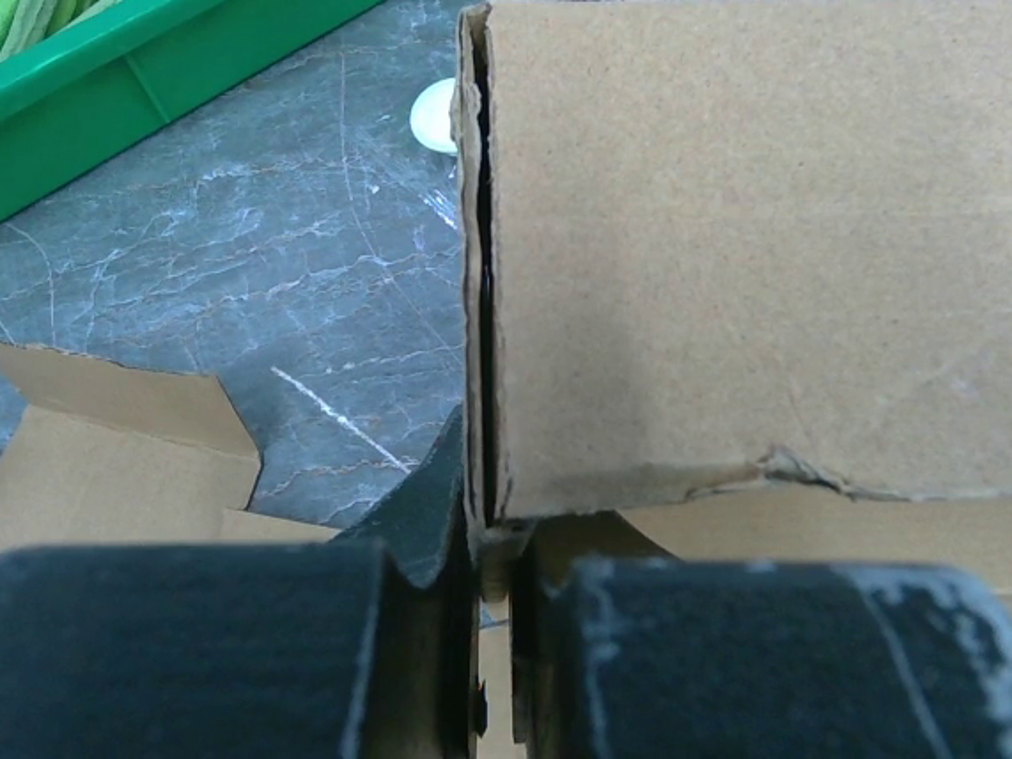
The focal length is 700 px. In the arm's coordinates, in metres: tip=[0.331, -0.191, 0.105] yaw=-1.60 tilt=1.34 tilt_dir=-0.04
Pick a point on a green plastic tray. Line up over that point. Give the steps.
Green plastic tray: pixel (32, 121)
Where the gripper would land: (496, 425)
Offset right in the picture ≈ -0.169 m
Offset up in the picture ≈ 0.134 m
Picture right, in the arm's axes = (cos(yaw), sin(yaw)) = (cos(-1.60), sin(-1.60)) = (-0.029, -1.000)
Picture up, in the arm's axes = (-sin(yaw), cos(yaw)) = (1.000, -0.029)
Move = offset right · picture right + offset up · picture up = -0.169 · (-0.029, -1.000) + 0.134 · (1.000, -0.029) = (0.139, 0.165) m
New position = tip + move = (0.331, -0.191) + (0.139, 0.165) = (0.470, -0.026) m
Distance to move = √(0.139² + 0.165²) = 0.216 m
Lined up before the move (within 0.02 m)? 0.216 ≥ 0.02, so no
